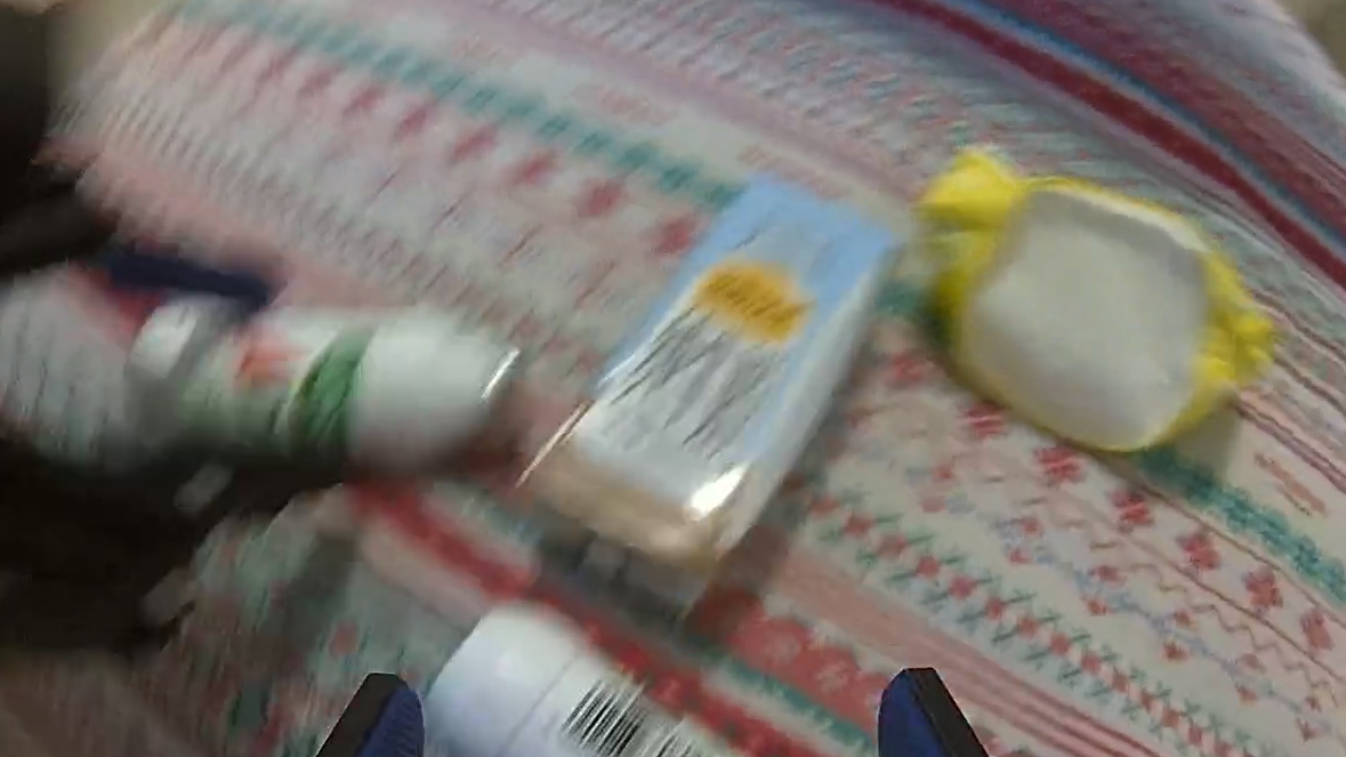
What is the distance between the camera and the blue carton? Give it in inches. Leave out the unit. 8.0
I want to know how far the yellow-edged wrapper is from the camera. Give it in inches. Leave out the unit. 8.8
Estimate the true distance between the yellow-edged wrapper seen at (x=1088, y=314) and the blue carton seen at (x=734, y=360). Give it in inches. Leave out the unit. 4.4
1 inch: is the blue carton wider than that? Yep.
How long is the blue carton in reality? Give it in inches. Leave out the unit. 4.8
